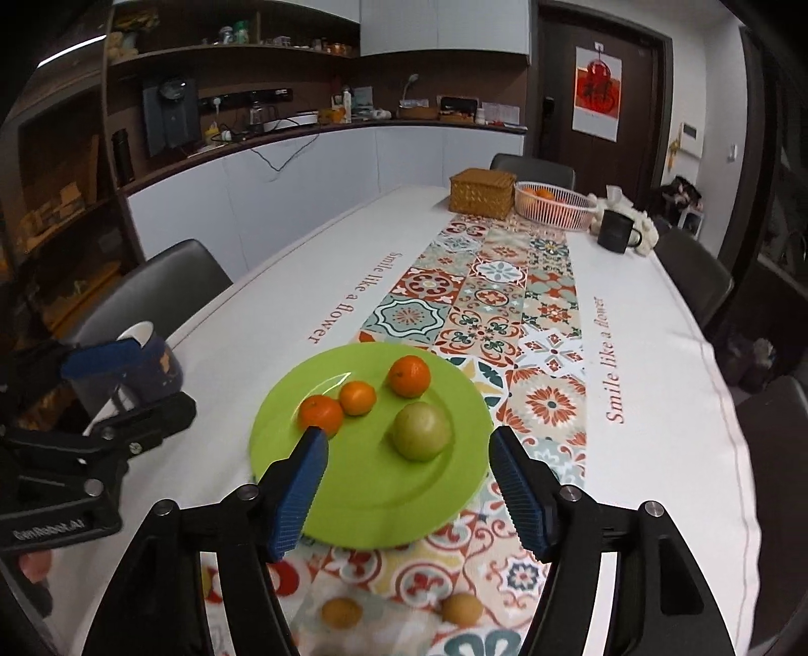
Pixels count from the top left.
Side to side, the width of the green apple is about 5.2 cm.
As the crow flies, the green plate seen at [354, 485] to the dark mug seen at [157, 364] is 26.4 cm.
